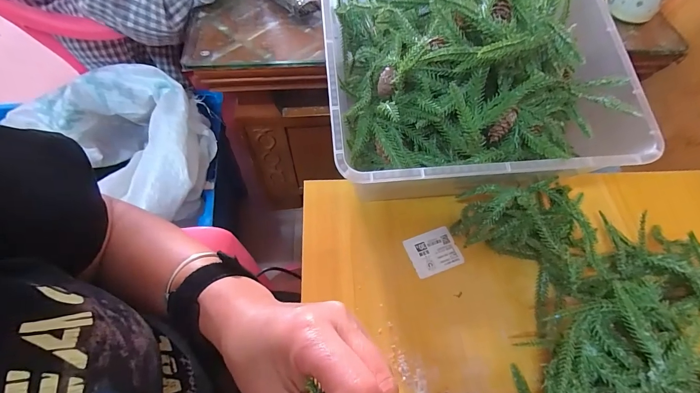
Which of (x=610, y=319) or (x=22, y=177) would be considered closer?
(x=22, y=177)

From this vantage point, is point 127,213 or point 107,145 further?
point 107,145

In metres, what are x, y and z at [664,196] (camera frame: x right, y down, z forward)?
(0.404, 0.000, 0.432)

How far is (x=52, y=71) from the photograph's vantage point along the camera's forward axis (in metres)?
1.528

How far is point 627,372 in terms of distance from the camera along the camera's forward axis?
0.897ft

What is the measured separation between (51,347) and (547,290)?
1.387 ft

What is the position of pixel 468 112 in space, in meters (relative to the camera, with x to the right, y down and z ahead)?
(0.109, -0.078, 0.311)

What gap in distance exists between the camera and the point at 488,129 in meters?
0.312

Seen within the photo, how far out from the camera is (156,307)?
0.889 feet

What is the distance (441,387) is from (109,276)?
30.8 cm

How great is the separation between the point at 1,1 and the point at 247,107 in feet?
1.246

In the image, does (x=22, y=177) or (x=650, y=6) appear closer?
(x=22, y=177)

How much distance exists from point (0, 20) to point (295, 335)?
1.995 meters

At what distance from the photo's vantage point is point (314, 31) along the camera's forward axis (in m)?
0.529

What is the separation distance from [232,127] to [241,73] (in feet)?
1.062

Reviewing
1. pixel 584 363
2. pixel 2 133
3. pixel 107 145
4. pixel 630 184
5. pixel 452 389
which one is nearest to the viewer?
pixel 2 133

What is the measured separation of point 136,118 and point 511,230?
770 millimetres

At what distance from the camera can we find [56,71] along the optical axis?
1.528 metres

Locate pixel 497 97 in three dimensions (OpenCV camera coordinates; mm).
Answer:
(135, -92, 309)

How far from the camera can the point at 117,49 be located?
676 millimetres

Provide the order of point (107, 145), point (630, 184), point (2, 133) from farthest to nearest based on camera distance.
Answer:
point (107, 145), point (630, 184), point (2, 133)

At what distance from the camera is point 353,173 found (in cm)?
28.2

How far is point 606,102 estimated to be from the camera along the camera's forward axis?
1.045 ft
